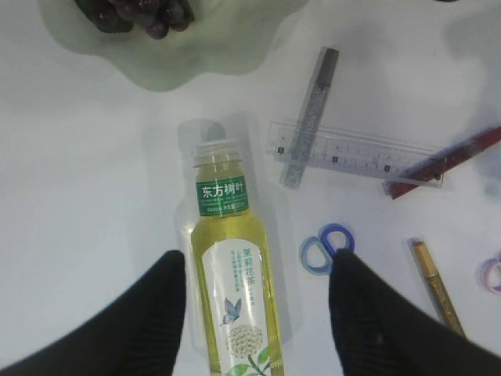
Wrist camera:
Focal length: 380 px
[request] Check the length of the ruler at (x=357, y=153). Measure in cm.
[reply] 17 cm.
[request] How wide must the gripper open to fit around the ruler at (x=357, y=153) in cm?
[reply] 4 cm.
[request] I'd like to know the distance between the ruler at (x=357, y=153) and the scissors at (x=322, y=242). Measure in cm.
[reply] 9 cm.
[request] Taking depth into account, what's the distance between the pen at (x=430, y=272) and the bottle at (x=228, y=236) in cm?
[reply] 20 cm.
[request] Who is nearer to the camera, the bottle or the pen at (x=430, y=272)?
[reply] The bottle.
